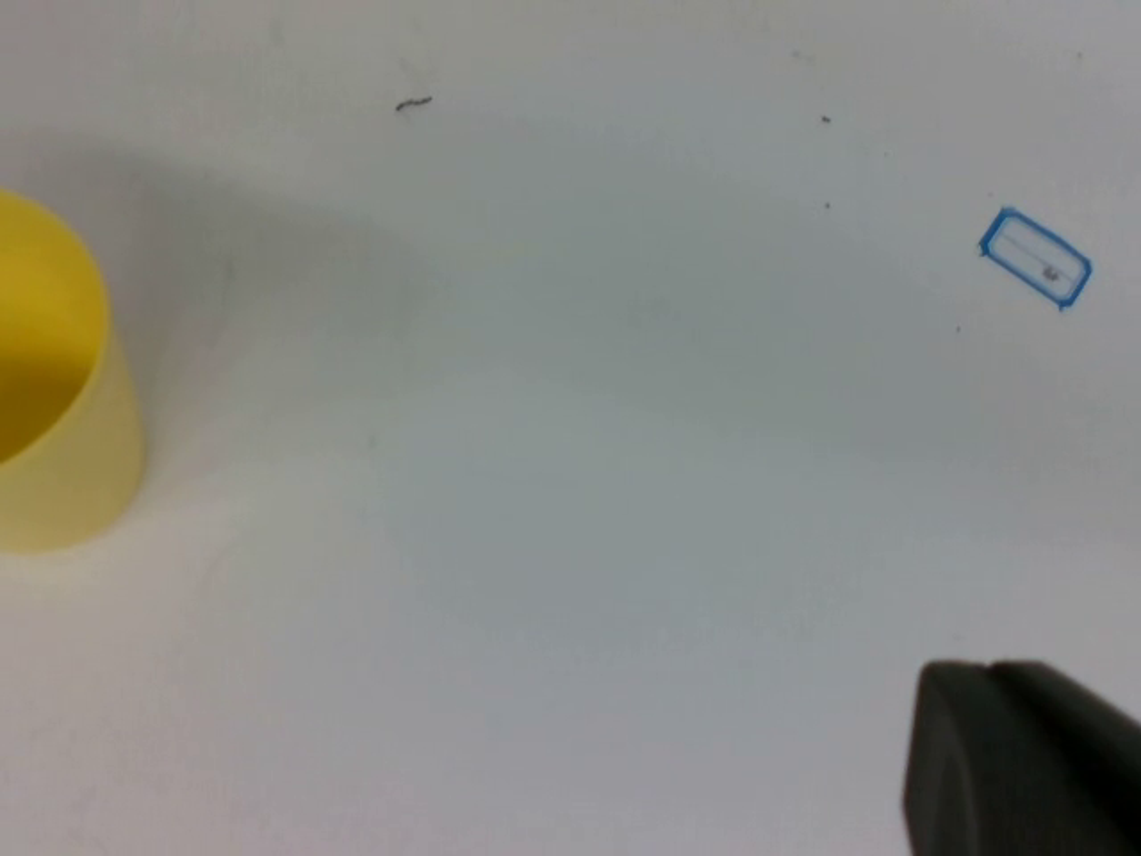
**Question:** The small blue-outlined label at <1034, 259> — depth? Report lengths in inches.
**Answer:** About 15.4in

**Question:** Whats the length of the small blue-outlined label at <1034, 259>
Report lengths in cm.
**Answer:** About 4.0cm

